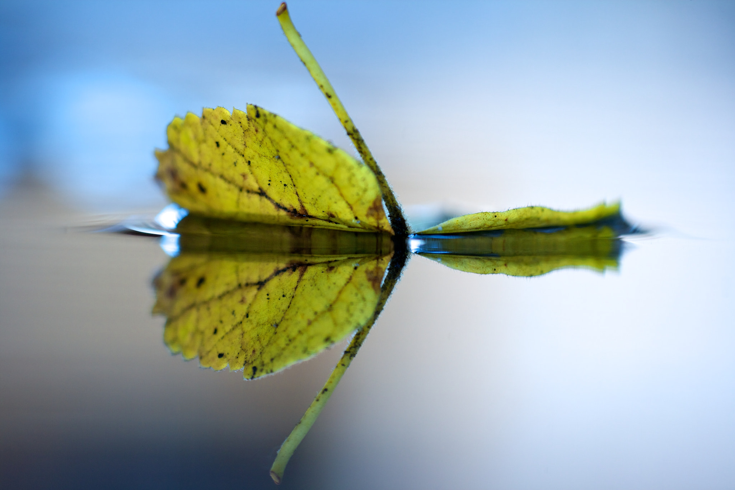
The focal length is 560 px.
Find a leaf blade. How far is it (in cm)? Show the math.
Location: (266, 172)
Edge pixels: (156, 153), (380, 201)
Size in pixels = √((380 − 156)² + (201 − 153)²) = 229 px
Physical size ≈ 2.5 cm
Distance = focal length × physical size / size in pixels = 560 × 2.5 / 229 = 6.1 cm
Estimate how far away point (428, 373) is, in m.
0.040
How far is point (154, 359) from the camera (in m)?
0.038
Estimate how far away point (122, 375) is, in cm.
3.6
